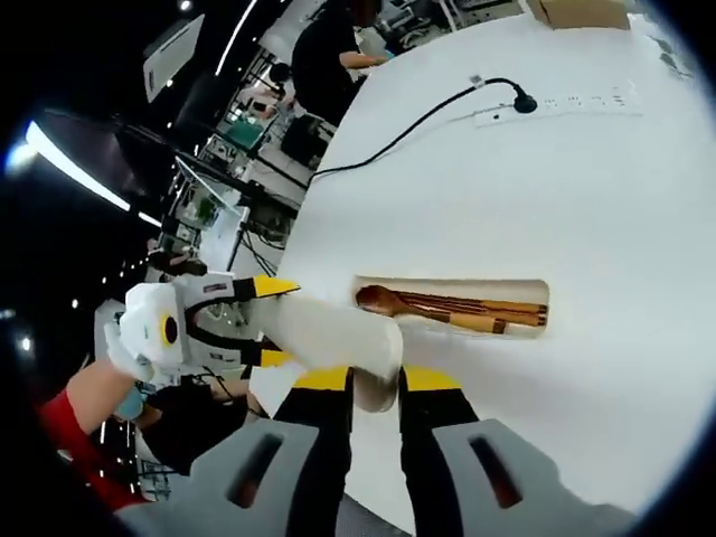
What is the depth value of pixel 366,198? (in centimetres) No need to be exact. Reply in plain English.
Measured from the camera, pixel 366,198 is 41 cm away.
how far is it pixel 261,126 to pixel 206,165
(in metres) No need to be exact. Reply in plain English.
The direct distance between pixel 261,126 and pixel 206,165 works out to 1.20 m.
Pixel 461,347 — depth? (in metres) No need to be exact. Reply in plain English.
Along the camera's viewing axis, pixel 461,347 is 0.21 m out.
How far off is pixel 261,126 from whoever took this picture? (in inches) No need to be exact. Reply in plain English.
From where the picture was taken, pixel 261,126 is about 57 in away.
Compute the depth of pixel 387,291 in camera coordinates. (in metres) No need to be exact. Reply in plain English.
The range from the camera to pixel 387,291 is 0.28 m.
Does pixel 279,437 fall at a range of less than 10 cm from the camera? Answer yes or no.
yes
